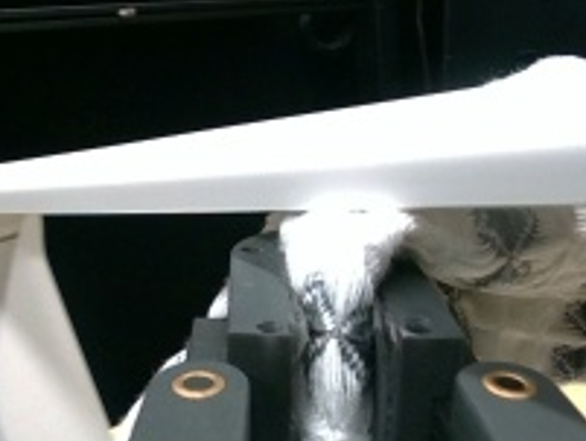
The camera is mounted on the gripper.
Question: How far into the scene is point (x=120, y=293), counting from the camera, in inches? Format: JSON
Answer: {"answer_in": 55.3}

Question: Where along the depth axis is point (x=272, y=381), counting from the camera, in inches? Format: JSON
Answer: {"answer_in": 3.1}

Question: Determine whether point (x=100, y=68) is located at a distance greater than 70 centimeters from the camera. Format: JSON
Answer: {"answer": true}

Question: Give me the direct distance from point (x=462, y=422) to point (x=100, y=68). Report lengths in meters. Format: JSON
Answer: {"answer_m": 1.346}

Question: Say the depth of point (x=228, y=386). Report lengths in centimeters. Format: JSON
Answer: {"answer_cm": 7.2}

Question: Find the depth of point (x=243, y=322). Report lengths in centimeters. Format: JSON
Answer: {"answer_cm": 8.0}

